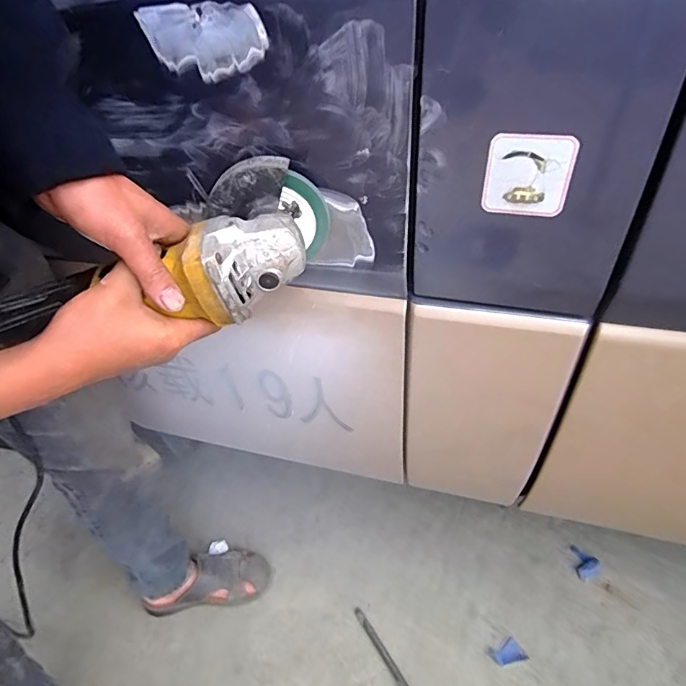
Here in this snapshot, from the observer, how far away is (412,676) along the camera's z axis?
0.802m

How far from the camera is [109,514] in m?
0.708

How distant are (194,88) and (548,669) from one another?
100.7 centimetres

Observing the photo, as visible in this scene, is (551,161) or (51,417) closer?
(551,161)

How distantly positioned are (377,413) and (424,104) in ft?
1.202

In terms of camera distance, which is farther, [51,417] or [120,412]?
[120,412]

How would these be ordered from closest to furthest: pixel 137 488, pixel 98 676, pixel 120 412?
pixel 120 412 → pixel 137 488 → pixel 98 676

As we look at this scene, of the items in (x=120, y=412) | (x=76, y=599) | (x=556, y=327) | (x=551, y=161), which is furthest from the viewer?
(x=76, y=599)

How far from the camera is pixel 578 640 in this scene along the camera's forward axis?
82.9cm

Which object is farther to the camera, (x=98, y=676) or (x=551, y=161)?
(x=98, y=676)

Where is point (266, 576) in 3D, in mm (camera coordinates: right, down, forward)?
(-153, 464, 913)

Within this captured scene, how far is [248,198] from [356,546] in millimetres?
818

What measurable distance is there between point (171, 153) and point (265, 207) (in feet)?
0.371

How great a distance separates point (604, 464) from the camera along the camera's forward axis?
2.626ft

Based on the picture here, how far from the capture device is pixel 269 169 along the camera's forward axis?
1.189ft

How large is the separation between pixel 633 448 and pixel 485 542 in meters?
0.372

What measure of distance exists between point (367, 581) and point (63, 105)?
3.018 feet

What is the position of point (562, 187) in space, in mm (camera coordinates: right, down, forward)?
(163, -115, 341)

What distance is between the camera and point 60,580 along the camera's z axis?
978 millimetres

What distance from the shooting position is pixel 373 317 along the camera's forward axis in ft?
1.582

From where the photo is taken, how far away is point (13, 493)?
115.9 cm

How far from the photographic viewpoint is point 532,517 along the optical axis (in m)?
1.004

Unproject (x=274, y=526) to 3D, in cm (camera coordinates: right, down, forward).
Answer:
(-15.4, 41.5, 103.8)
